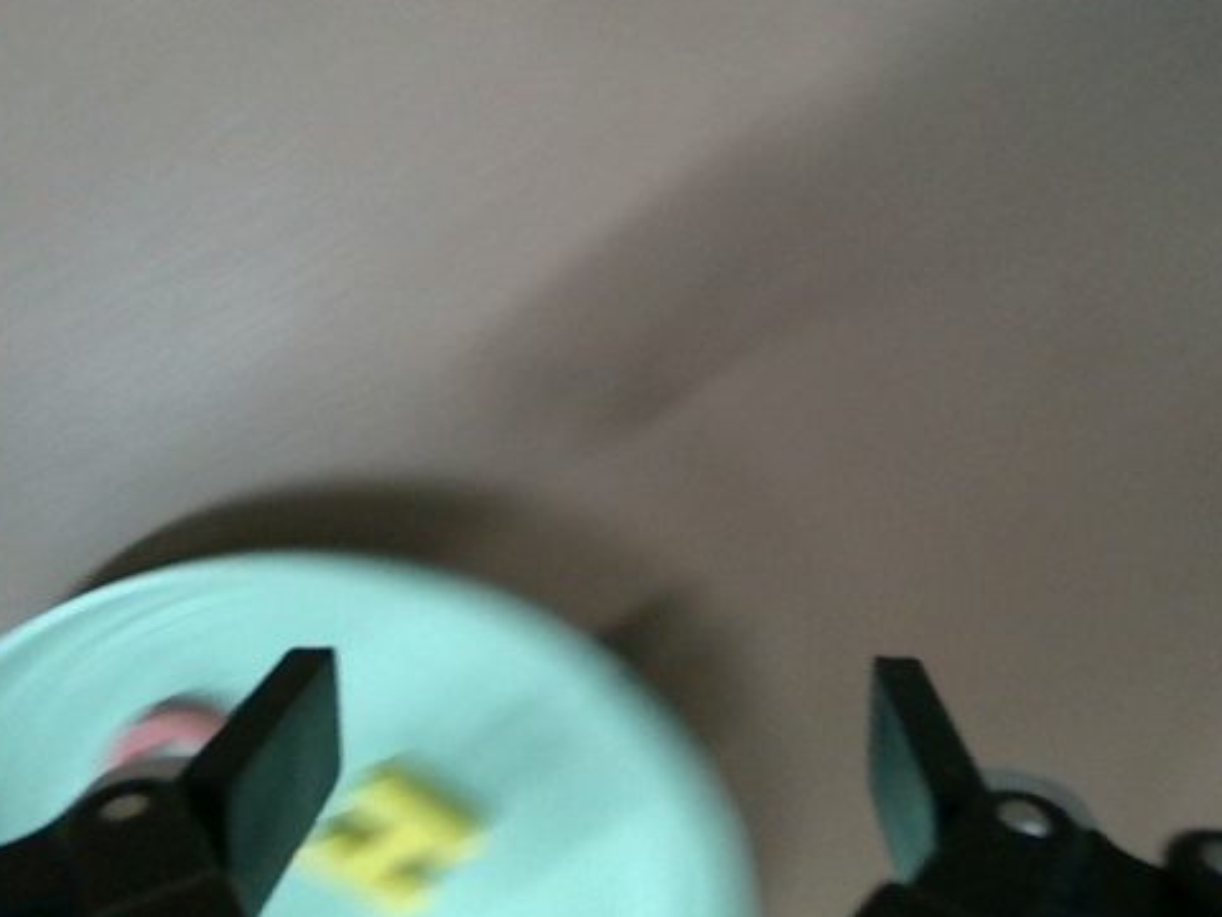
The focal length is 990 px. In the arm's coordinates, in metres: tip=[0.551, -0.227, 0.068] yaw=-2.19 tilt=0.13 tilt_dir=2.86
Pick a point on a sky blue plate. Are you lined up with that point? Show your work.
Sky blue plate: pixel (612, 826)
Spot straight below the gripper: (610, 539)
Error right in the picture ≈ -0.002 m
Error up in the picture ≈ -0.074 m
Picture right, in the arm's axes = (cos(yaw), sin(yaw)) = (cos(-2.19), sin(-2.19)) = (-0.580, -0.814)
Picture up, in the arm's axes = (-sin(yaw), cos(yaw)) = (0.814, -0.580)
Move = error right × picture right + error up × picture up = -0.002 × (-0.580, -0.814) + (-0.074) × (0.814, -0.580) = (-0.059, 0.045) m
Goal = tip + move = (0.551, -0.227) + (-0.059, 0.045) = (0.492, -0.182) m
Length of the move = √((-0.059)² + 0.045²) = 0.074 m
Lined up (within 0.02 m)? 0.074 ≥ 0.02, so no
